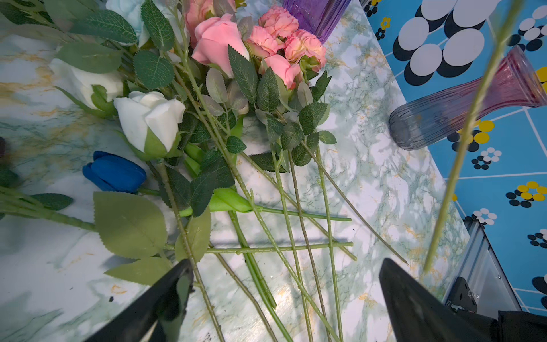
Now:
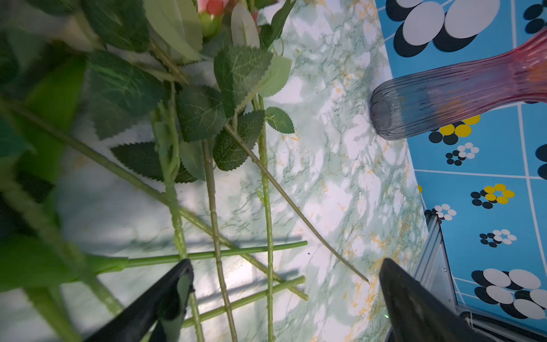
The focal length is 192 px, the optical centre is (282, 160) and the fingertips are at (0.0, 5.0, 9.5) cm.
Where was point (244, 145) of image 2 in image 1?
[310, 151]
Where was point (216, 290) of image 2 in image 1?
[301, 236]
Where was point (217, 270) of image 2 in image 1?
[301, 225]
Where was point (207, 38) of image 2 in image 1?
[289, 100]
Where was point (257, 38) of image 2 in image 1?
[311, 96]
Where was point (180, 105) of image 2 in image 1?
[283, 132]
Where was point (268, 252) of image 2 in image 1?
[327, 219]
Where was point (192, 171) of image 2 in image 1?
[284, 167]
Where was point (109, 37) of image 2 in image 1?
[262, 107]
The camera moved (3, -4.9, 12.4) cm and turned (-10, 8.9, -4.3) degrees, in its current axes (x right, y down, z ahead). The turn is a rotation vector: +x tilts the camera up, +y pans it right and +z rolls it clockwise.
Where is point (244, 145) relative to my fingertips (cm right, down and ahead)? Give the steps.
Same point in image 1: (310, 151)
Lens distortion: small
Without the rotation = (310, 151) rotated by (10, -8.9, 4.3) degrees = (282, 118)
Shift in x = 282 - 244 = 38 px
Pixels from centre = 282 - 282 = 0 px
Depth = (focal length * move right - pixels from centre * move ahead) / shift = (192 * 3 - 0 * 12.4) / 38 = (576 - 0) / 38 = 576 / 38 = 15.2 cm
Right of the camera = (x - centre x) * depth / focal length = (244 - 282) * 15.2 / 192 = -3.0 cm
Down from the camera = (y - centre y) * depth / focal length = (145 - 160) * 15.2 / 192 = -1.2 cm
From the fingertips = (right, down, depth) - fingertips = (-3.0, -1.2, 15.2) - (0.0, 5.0, 9.5) = (-3.0, -6.2, 5.7) cm
Between the fingers? no
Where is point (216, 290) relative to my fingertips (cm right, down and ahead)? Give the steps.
Same point in image 1: (301, 236)
Lens distortion: small
Without the rotation = (301, 236) rotated by (10, -8.9, 4.3) degrees = (267, 199)
Shift in y = 199 - 290 = -91 px
Pixels from centre = 199 - 160 = 39 px
Depth = (focal length * move down - pixels from centre * move ahead) / shift = (192 * (-4.9) - 39 * 12.4) / (-91) = (-940.8 - 483.6) / (-91) = -1424.4 / (-91) = 15.7 cm
Right of the camera ~ -5.4 cm
Down from the camera ~ 10.0 cm
From the fingertips = (right, down, depth) - fingertips = (-5.4, 10.0, 15.7) - (0.0, 5.0, 9.5) = (-5.4, 5.0, 6.2) cm
Between the fingers? no
